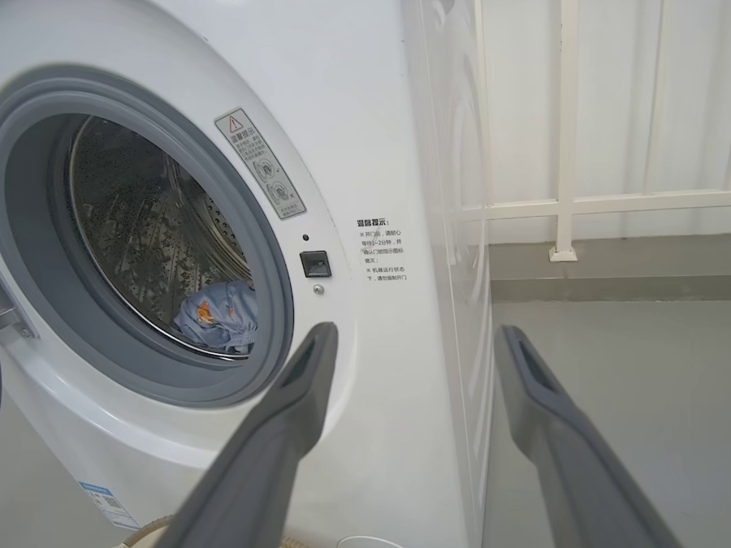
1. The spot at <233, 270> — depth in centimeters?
72.0 cm, roughly.
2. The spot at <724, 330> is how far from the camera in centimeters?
About 77.1 cm.
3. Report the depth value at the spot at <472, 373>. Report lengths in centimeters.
It's roughly 41.7 cm from the lens.
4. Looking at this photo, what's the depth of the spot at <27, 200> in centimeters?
The spot at <27, 200> sits about 40.2 cm away.
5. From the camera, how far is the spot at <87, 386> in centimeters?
Roughly 48.5 cm.
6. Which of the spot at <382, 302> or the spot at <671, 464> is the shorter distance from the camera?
I'd say the spot at <382, 302>.
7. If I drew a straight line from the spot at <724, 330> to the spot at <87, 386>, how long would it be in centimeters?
113.3 cm or so.
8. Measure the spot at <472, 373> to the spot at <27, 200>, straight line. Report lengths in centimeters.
approx 47.4 cm
